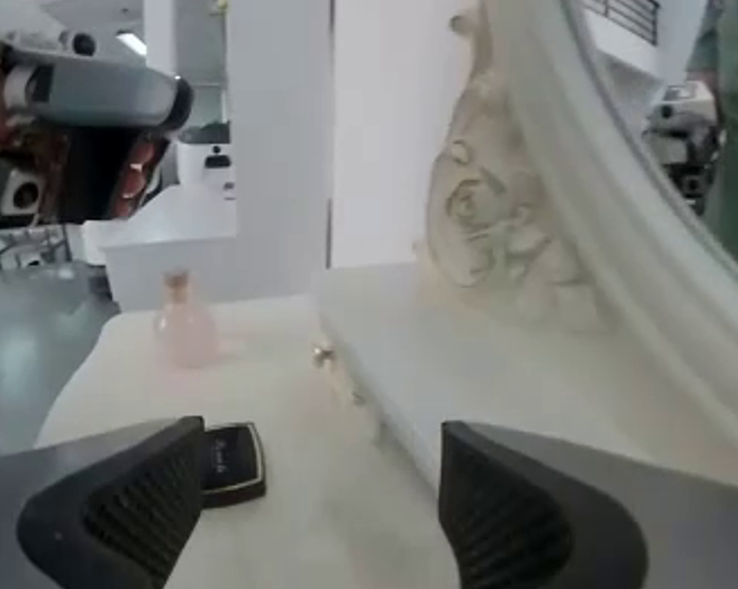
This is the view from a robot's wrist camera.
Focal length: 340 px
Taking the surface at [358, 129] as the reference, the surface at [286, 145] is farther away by fourteen centimetres.
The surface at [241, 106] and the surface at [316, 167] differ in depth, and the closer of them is the surface at [241, 106].
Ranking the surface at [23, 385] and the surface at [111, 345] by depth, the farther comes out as the surface at [23, 385].
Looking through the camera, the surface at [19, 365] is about one hundred thirty-three centimetres away.
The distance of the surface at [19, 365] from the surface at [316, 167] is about two hundred five centimetres.
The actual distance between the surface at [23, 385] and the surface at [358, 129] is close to two hundred five centimetres.
